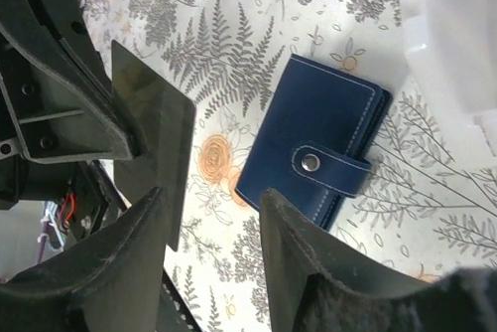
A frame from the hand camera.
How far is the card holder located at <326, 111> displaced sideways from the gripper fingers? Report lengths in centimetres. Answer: 6.8 centimetres right or so.
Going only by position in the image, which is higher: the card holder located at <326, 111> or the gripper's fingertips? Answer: The card holder located at <326, 111> is higher in the image.
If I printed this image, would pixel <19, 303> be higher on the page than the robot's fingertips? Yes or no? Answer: No.
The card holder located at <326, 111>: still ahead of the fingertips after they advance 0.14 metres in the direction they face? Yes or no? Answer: No.
